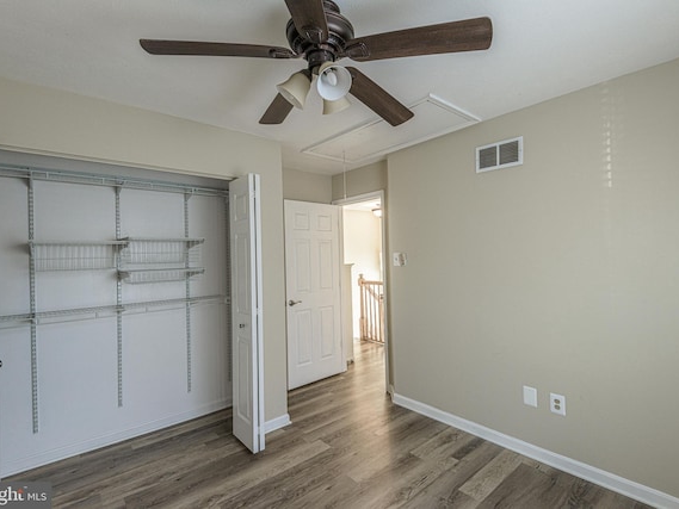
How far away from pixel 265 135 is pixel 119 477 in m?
2.74

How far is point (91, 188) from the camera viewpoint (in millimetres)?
2832

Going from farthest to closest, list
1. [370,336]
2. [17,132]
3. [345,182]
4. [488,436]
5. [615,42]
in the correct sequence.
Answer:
1. [370,336]
2. [345,182]
3. [488,436]
4. [17,132]
5. [615,42]

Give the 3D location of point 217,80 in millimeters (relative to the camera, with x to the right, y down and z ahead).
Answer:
(-715, -1029, 2078)

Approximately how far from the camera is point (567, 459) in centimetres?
229

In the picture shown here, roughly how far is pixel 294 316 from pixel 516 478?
251 centimetres

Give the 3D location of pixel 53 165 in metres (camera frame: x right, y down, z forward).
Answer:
(-2.08, -0.65, 2.61)

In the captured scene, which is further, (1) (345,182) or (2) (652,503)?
(1) (345,182)

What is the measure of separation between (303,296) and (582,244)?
9.05 ft

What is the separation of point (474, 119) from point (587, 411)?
2.18 metres

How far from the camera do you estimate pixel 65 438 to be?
2681 millimetres

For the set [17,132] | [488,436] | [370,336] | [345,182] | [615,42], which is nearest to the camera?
[615,42]

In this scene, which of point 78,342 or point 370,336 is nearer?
point 78,342

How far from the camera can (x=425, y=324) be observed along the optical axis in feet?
10.4

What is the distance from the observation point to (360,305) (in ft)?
20.2

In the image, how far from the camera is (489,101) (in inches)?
93.0

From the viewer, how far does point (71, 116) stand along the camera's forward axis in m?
2.22

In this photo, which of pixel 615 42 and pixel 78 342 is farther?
pixel 78 342

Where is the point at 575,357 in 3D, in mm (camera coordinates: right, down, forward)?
(1574, 682, 2260)

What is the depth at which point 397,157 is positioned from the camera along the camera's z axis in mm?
3390

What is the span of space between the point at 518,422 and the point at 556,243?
4.43 ft

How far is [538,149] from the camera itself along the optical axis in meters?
2.41

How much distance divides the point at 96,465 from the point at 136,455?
0.25 metres
